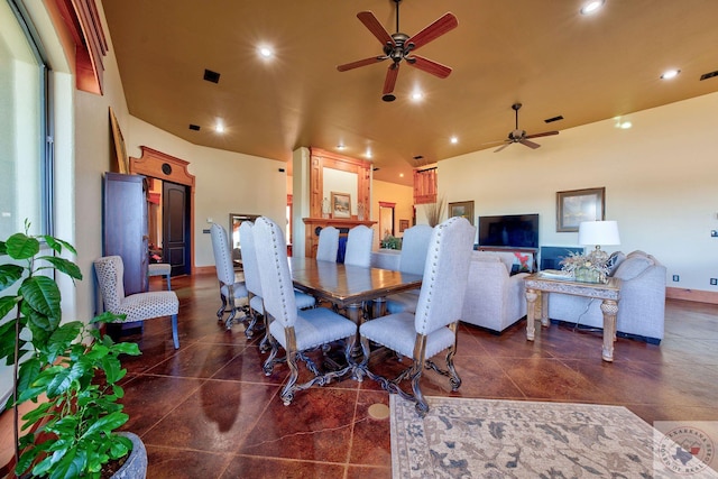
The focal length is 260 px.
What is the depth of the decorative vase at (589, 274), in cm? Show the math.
Edge pixels: (574, 272), (600, 276)
Physical span: about 25.2 cm
Span in the image = sqrt((600 - 574)^2 + (276 - 272)^2) = 26 px
Distance from the camera = focal length * physical span / span in the image = 260 * 25.2 / 26 = 252.0 cm
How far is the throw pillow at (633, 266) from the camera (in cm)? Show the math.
Edge pixels: (618, 278), (644, 256)
Physical span: about 35.2 cm
Span in the image = sqrt((644 - 618)^2 + (278 - 256)^2) = 34 px
Distance from the camera = focal length * physical span / span in the image = 260 * 35.2 / 34 = 269.2 cm
